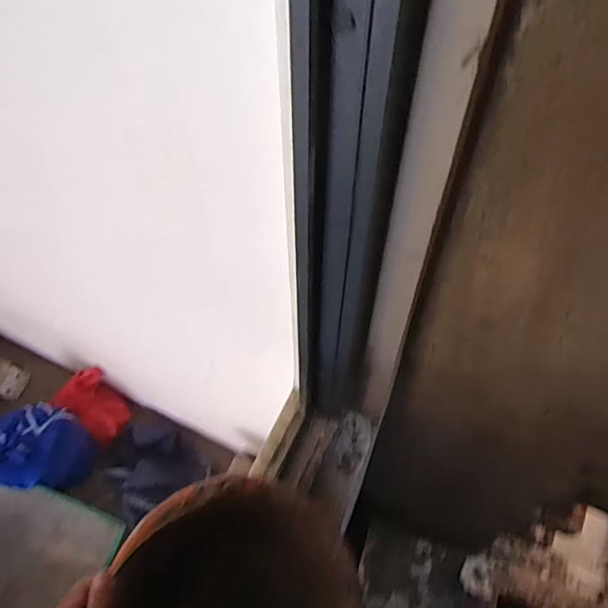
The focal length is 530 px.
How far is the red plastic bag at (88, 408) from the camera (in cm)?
153.3
